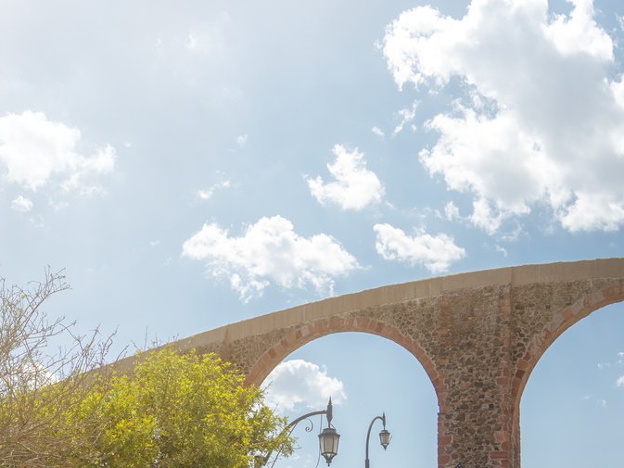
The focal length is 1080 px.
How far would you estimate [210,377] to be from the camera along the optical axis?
17704 mm

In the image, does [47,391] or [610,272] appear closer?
[47,391]

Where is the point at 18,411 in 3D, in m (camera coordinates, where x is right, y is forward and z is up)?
(-2.96, 11.50, -1.83)

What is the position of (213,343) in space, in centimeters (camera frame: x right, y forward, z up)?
(-292, 3347, -335)

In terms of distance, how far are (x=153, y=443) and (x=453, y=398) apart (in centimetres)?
1407

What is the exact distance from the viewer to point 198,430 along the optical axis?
53.0ft

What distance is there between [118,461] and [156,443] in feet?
2.16

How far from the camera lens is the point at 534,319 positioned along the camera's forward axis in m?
28.3

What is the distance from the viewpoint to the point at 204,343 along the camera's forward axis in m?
33.6

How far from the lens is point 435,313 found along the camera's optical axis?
29.4 metres

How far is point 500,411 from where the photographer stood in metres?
27.7

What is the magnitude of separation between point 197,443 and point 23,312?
4674mm

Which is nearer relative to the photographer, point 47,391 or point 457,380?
point 47,391

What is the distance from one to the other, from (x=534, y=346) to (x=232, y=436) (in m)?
13.2

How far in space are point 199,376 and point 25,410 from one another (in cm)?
593

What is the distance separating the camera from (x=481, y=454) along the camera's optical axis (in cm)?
2776

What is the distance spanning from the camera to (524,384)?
1107 inches

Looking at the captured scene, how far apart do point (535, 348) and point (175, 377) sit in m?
13.5

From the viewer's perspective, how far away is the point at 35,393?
11.9 meters

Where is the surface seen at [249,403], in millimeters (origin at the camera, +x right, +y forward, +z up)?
(-1036, 18592, -2892)
